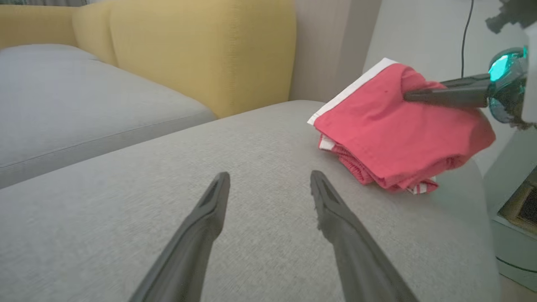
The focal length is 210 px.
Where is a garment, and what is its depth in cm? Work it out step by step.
Pixel: (398, 139)
Opposite edges: (358, 78), (436, 175)
Size in pixels = sqrt((436 - 358)^2 + (175 - 78)^2) = 124 px
Physical size: about 15.7 cm
Depth = focal length * physical size / size in pixels = 210 * 15.7 / 124 = 26.6 cm
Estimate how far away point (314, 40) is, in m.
0.685
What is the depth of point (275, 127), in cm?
40.7
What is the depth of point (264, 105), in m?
0.723
